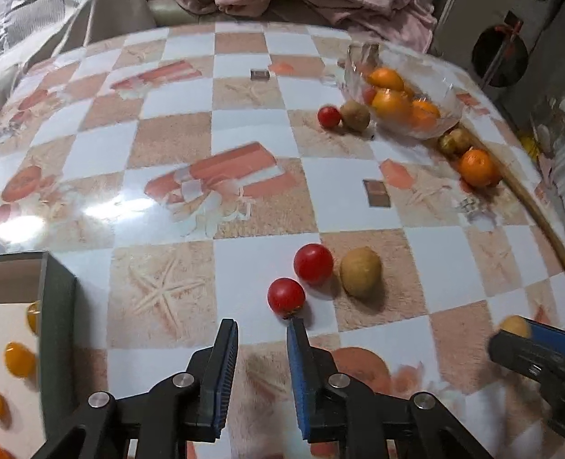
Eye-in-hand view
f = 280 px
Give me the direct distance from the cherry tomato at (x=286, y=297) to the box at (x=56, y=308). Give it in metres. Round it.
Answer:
0.13 m.
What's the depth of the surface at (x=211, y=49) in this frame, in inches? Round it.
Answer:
11 in.
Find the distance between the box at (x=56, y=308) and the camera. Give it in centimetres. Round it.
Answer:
11 cm.
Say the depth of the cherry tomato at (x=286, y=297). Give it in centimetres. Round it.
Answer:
14 cm.
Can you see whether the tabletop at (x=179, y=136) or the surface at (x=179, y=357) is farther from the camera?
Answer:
The tabletop at (x=179, y=136).
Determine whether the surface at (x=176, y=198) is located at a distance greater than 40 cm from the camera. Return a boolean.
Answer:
False
